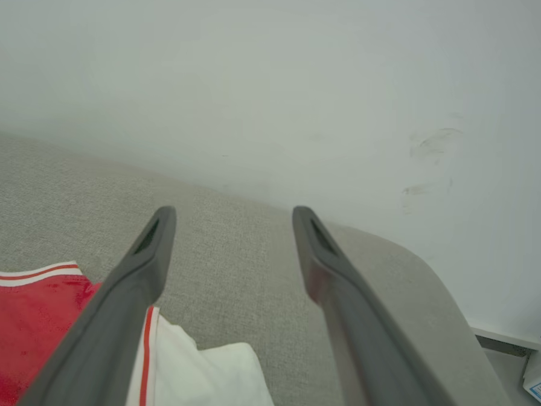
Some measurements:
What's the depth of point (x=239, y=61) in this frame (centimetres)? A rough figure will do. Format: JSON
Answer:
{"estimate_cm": 48}
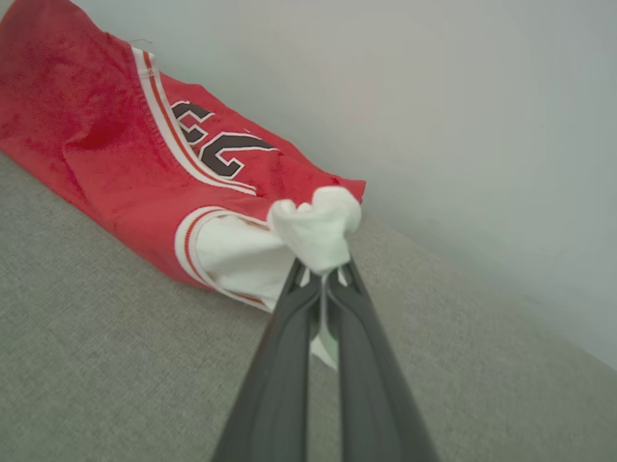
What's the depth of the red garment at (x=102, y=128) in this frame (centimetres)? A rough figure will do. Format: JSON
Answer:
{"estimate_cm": 27}
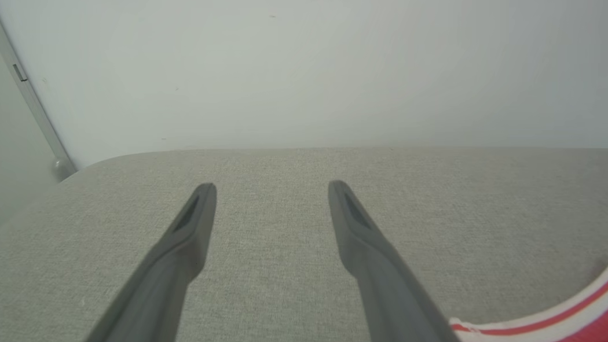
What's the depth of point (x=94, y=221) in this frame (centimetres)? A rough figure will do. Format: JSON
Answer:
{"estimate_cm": 27}
